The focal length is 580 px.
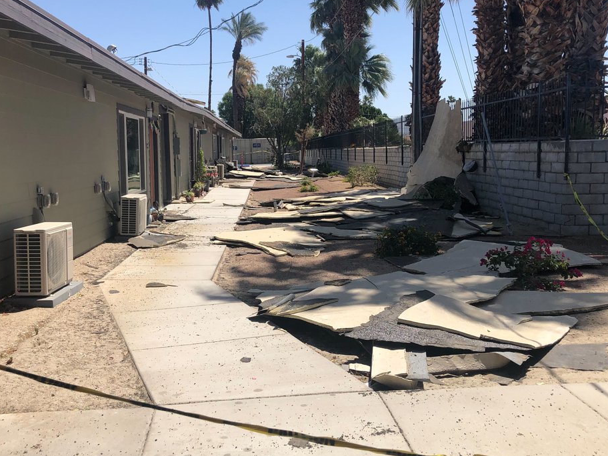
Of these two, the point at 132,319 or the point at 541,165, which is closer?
the point at 132,319

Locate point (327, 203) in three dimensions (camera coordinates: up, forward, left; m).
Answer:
(0.65, 15.49, -0.60)

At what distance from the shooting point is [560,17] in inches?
459

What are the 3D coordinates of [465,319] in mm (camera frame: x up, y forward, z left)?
(-779, 5030, -1381)

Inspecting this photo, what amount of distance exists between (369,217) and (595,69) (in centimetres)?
526

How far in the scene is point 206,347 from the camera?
4954mm

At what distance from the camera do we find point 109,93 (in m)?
10.6

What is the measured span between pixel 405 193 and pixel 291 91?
907 inches

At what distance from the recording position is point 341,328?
4.93m

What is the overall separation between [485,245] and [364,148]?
18131 millimetres

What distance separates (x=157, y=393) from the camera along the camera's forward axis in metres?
4.04

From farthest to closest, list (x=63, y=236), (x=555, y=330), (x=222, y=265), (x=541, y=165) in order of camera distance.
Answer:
(x=541, y=165) > (x=222, y=265) > (x=63, y=236) > (x=555, y=330)

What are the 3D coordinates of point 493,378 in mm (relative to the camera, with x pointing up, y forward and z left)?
(-1097, 4296, -1378)

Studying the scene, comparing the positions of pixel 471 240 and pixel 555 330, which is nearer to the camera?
pixel 555 330

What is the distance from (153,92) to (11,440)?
9.80 meters

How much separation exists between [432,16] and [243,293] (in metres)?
16.3

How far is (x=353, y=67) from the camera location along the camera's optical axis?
32014mm

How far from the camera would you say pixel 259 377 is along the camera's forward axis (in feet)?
14.1

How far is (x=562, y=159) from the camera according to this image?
1019 centimetres

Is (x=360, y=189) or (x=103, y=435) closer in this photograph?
(x=103, y=435)

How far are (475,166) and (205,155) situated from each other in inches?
651

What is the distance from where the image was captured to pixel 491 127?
1366cm

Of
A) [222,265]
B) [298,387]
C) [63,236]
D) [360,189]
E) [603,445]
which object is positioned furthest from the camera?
[360,189]
